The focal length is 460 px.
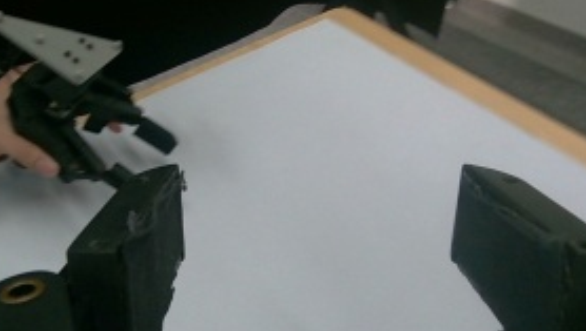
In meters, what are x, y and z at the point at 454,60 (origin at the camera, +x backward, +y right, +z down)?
(-1.644, 0.571, -0.374)

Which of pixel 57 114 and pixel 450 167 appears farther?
pixel 450 167

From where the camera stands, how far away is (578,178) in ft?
1.412

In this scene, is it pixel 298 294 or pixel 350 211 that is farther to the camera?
pixel 350 211

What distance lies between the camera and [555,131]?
0.489m

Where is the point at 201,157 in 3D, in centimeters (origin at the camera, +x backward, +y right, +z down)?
(-46.2, -9.3, -0.8)

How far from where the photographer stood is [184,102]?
20.51 inches

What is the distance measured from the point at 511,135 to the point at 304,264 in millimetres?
257

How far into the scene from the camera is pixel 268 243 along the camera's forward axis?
39.0 centimetres

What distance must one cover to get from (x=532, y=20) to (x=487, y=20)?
16.4 cm

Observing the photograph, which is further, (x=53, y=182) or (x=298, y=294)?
(x=53, y=182)

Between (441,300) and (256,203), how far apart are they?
0.578 feet

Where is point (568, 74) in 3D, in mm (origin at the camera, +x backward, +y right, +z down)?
(-1574, 931, -307)

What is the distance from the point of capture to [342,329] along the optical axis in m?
0.337

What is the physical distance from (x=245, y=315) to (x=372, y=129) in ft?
0.771

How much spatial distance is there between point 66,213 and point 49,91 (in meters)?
0.121

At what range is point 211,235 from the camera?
0.397 m

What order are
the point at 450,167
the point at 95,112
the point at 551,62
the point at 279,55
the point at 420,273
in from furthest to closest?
the point at 551,62
the point at 279,55
the point at 450,167
the point at 95,112
the point at 420,273

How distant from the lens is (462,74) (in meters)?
0.560

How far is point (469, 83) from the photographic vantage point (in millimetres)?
547

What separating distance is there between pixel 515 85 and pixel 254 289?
1460 millimetres

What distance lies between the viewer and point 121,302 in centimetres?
6.9

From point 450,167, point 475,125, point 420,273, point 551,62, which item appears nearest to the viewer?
point 420,273
